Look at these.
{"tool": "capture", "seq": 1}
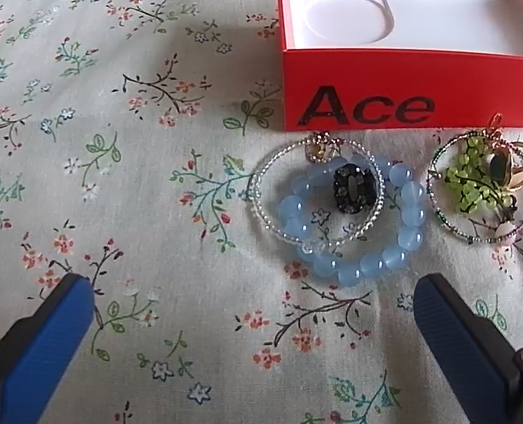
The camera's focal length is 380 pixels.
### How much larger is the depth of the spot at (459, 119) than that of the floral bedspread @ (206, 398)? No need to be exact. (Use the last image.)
around 4 centimeters

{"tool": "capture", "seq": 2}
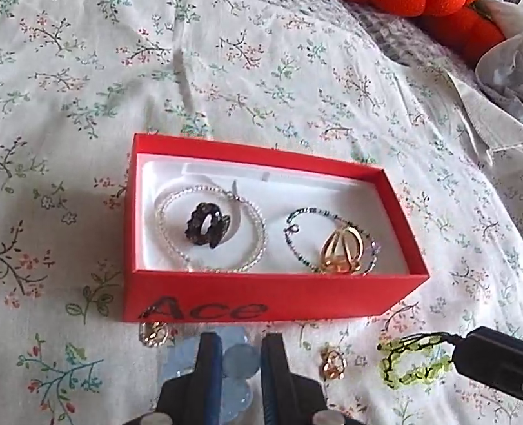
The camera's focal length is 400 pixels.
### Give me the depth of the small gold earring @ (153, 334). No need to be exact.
around 21 centimeters

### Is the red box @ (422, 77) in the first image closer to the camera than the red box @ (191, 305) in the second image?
yes

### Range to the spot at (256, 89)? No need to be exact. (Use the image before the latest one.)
around 21 centimeters

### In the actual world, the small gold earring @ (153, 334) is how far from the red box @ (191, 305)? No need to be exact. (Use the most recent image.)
around 3 centimeters

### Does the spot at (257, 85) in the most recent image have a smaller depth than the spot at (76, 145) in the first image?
no

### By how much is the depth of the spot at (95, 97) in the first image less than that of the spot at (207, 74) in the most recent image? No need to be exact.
19 centimeters

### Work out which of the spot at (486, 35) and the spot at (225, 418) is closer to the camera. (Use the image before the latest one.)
the spot at (225, 418)

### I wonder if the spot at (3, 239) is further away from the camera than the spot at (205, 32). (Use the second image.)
no

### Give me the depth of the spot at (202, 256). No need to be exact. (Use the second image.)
around 21 centimeters

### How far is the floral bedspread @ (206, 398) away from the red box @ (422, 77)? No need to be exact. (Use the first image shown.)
around 17 centimeters

